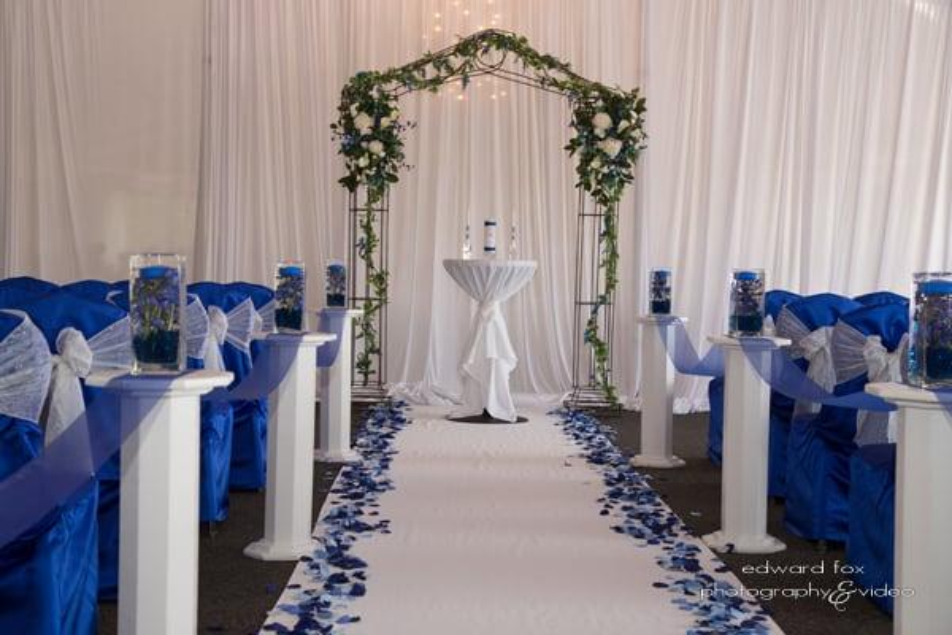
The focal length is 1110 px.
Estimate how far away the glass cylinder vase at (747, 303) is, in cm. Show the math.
Opposite edges: (747, 269), (746, 336)
Real size: about 25.0 cm
Apparent size = sqrt((747 - 746)^2 + (336 - 269)^2) = 67 px
Distance from the camera = focal length * real size / apparent size = 1110 * 25.0 / 67 = 414.2 cm
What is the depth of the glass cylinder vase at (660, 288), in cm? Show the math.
Opposite edges: (660, 268), (660, 315)
Real size: about 25.3 cm
Apparent size = 315 - 268 = 47 px
Distance from the camera = focal length * real size / apparent size = 1110 * 25.3 / 47 = 597.5 cm
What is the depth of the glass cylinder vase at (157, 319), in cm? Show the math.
Opposite edges: (157, 253), (157, 371)
Real size: about 25.7 cm
Apparent size = 371 - 253 = 118 px
Distance from the camera = focal length * real size / apparent size = 1110 * 25.7 / 118 = 241.8 cm
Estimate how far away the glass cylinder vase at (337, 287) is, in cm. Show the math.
Opposite edges: (336, 262), (336, 307)
Real size: about 24.0 cm
Apparent size = 307 - 262 = 45 px
Distance from the camera = focal length * real size / apparent size = 1110 * 24.0 / 45 = 592.0 cm
